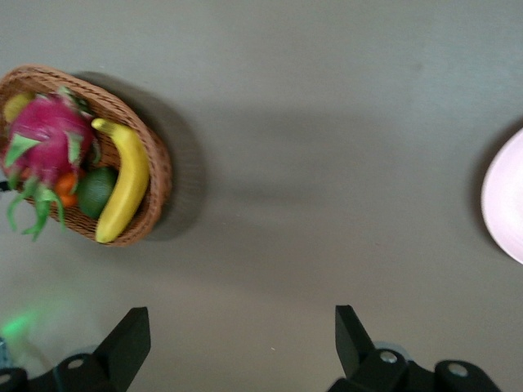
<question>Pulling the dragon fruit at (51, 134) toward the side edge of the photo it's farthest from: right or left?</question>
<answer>Right</answer>
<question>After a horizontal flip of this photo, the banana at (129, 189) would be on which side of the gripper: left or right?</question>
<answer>Right</answer>
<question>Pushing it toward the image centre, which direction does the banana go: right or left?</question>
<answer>Right</answer>
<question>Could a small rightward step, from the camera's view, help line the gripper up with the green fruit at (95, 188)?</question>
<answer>No</answer>
